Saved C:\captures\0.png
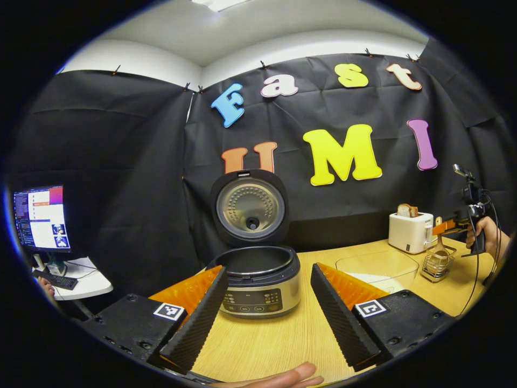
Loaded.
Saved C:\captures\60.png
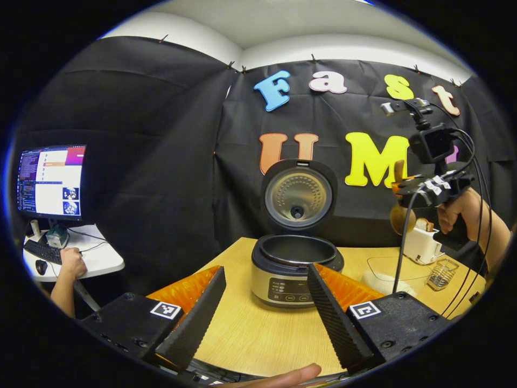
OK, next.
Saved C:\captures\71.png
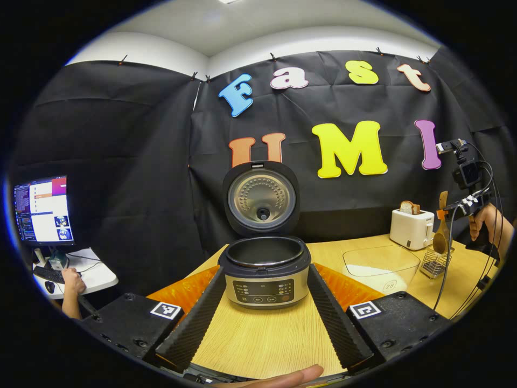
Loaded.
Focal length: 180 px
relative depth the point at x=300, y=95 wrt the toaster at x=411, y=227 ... 33.6 centimeters
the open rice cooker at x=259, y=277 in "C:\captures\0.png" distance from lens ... 27.4 centimeters
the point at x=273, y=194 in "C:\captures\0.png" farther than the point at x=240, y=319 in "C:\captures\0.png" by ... 16.6 centimeters
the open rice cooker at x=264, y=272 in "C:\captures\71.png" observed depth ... 28.1 centimeters
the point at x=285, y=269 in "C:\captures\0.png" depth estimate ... 29.5 centimeters
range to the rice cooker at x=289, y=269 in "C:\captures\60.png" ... 27.9 centimeters
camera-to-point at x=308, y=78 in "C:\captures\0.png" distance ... 74.6 centimeters
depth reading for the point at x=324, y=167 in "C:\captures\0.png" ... 70.4 centimeters
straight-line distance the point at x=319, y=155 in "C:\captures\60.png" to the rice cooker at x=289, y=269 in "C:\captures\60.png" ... 66.2 centimeters
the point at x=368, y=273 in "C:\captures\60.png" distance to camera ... 41.2 centimeters
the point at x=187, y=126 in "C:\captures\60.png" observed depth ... 83.3 centimeters
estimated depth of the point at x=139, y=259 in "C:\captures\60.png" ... 65.1 centimeters
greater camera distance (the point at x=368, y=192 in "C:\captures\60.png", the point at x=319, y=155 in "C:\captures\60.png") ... the point at x=319, y=155 in "C:\captures\60.png"
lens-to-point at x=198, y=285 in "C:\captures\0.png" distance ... 10.4 centimeters
